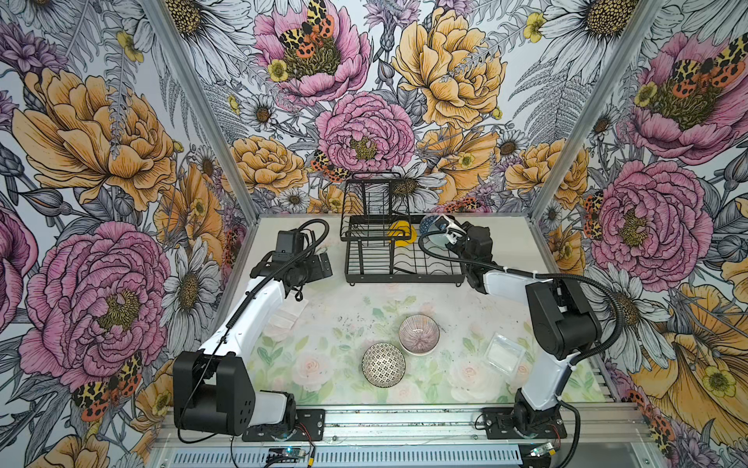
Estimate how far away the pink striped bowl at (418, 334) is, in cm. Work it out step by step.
Physical size: about 11.6 cm
Endpoints: (404, 349), (433, 320)
Apparent size = sqrt((433 - 404)^2 + (349 - 320)^2) = 41 px
Focal length: about 300 px
Distance from the camera = focal length * physical size / apparent size = 300 * 11.6 / 41 = 84.9 cm
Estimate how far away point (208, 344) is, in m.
0.44
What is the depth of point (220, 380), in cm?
41.4
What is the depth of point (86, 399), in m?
0.57
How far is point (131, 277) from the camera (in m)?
0.67
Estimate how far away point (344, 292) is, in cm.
100.5
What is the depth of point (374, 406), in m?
0.80
